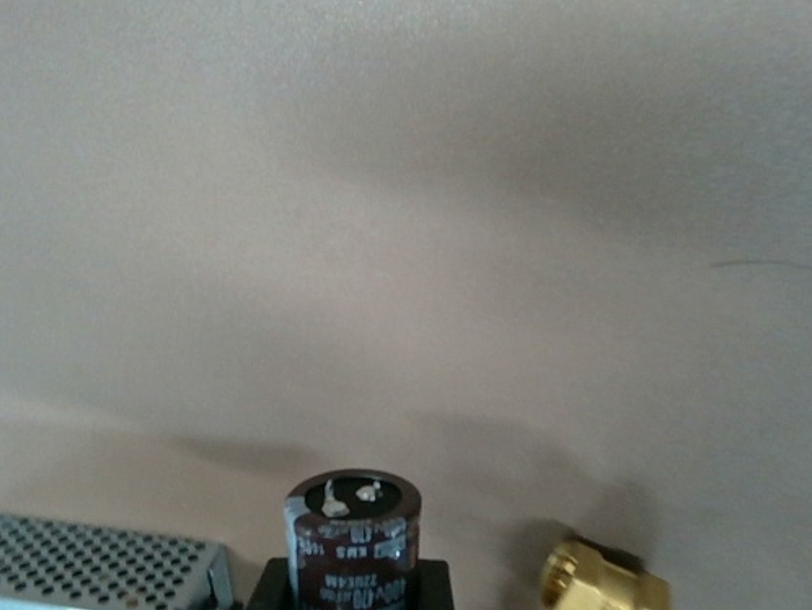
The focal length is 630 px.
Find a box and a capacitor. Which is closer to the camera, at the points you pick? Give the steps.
Box: pixel (48, 597), depth ≈ 21.3 cm
Capacitor: pixel (353, 568), depth ≈ 13.2 cm
Comparison: 13.2 < 21.3
Closer to the camera: capacitor
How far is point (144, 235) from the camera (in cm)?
18.5
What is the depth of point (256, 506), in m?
0.225
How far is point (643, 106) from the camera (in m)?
0.150
